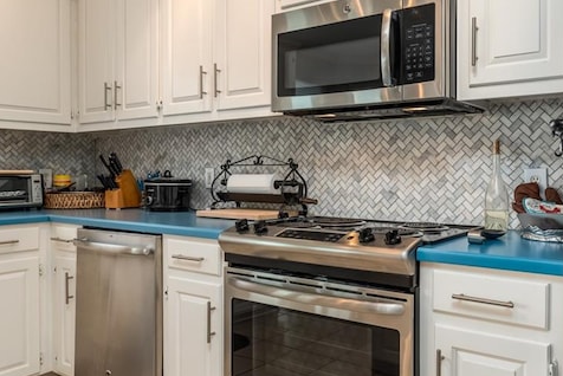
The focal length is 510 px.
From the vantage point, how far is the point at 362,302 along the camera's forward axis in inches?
63.6

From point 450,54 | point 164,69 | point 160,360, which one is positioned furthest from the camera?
point 164,69

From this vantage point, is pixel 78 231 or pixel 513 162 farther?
pixel 78 231

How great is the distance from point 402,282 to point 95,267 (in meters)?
1.59

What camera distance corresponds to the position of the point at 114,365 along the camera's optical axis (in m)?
2.43

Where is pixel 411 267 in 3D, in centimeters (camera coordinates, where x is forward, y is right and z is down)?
(151, 39, 24)

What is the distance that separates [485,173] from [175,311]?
4.67ft

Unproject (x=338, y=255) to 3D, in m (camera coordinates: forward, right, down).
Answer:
(1.63, 0.19, 0.22)

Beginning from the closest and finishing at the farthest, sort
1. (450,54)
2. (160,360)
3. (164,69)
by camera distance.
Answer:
(450,54) → (160,360) → (164,69)

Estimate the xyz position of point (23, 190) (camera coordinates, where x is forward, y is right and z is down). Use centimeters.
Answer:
(304, -148, 1)

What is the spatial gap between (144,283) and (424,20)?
1.59 metres

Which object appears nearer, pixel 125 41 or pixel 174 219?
pixel 174 219

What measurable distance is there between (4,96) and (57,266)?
3.41 feet

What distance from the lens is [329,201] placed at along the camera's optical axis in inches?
97.5

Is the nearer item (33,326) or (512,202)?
(512,202)

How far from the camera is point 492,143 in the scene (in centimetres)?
197

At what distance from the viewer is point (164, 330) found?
2267mm

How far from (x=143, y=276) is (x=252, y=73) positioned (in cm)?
103

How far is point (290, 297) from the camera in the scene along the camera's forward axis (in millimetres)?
1800

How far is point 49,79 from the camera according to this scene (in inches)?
125

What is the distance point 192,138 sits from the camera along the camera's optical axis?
3.10 m

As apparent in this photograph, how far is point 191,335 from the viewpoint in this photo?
2165 mm

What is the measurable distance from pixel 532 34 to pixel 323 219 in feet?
3.78
